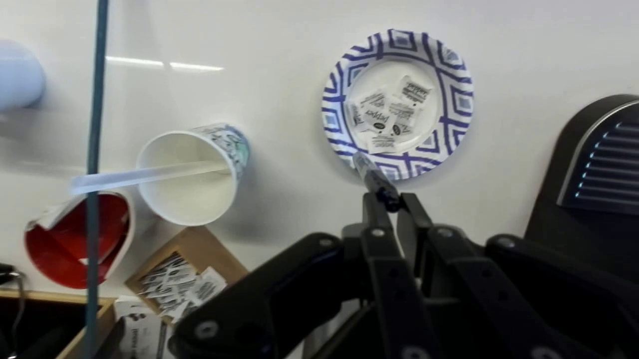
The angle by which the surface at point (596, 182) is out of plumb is 89°.
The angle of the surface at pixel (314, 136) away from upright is 90°.
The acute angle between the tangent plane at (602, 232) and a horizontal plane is 54°.
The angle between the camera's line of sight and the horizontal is 71°.
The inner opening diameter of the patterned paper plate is 5.4 in.
